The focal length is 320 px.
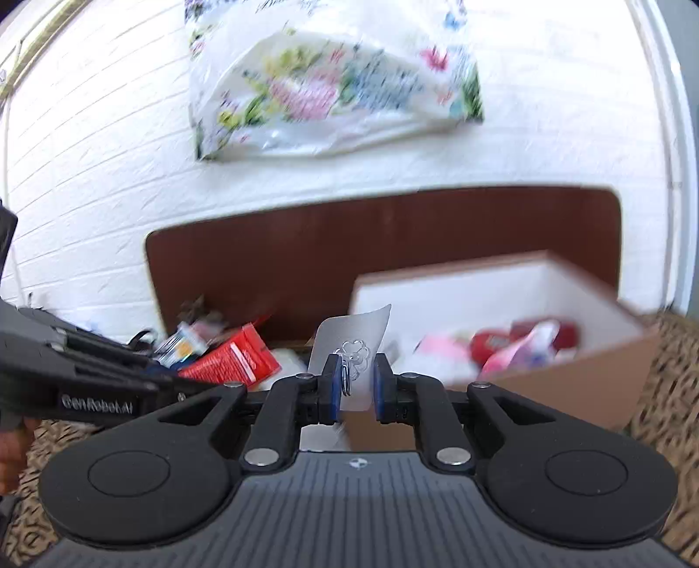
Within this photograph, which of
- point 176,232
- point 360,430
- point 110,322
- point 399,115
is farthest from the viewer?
point 110,322

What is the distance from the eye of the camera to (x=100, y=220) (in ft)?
1.73

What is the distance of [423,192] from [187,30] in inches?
20.35

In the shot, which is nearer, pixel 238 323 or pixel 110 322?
pixel 238 323

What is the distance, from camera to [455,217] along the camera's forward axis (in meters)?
0.46

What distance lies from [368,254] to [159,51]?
0.58m

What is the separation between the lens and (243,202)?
1.661ft

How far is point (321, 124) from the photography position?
433 millimetres

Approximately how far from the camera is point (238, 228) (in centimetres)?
49.8

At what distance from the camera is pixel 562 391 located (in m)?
0.22

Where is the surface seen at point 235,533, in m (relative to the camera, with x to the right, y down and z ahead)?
(-0.019, 0.038, 0.036)

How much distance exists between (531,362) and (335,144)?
0.39 m

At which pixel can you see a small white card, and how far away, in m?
[354, 345], 0.149 m

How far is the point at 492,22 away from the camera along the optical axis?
39.2 centimetres

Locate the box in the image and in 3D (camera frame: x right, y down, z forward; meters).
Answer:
[568, 385], at (0.174, 0.084, 0.221)

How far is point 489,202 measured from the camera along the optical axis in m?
0.45

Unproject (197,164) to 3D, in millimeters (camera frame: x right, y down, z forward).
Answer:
(-280, -205, 491)

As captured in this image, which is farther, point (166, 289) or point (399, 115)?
point (166, 289)

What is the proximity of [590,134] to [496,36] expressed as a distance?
9.48 inches
